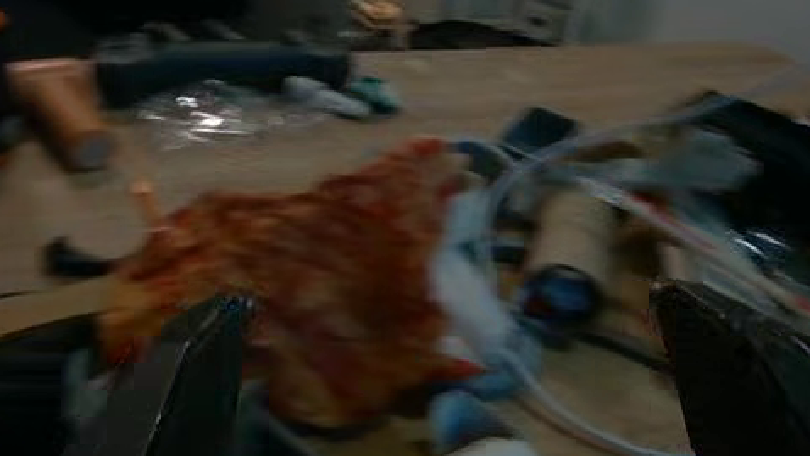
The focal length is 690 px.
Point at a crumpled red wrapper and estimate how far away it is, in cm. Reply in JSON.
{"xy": [312, 285], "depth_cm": 27.2}
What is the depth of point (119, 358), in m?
0.268
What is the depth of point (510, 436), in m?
0.248
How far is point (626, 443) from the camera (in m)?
0.280
